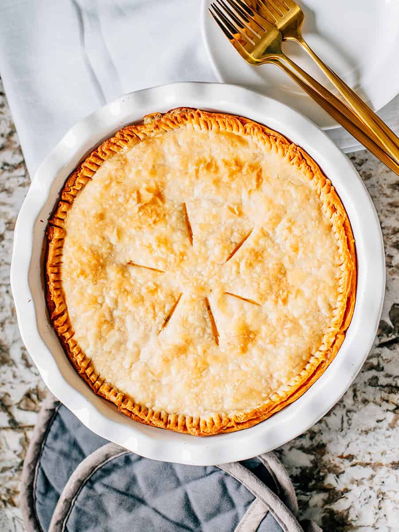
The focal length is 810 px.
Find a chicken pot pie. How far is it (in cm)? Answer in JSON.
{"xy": [200, 271], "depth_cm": 57.8}
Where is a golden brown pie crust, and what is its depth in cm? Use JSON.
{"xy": [269, 145], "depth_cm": 57.7}
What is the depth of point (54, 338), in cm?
59.0
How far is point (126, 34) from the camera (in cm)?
63.5
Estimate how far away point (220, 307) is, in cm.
57.7
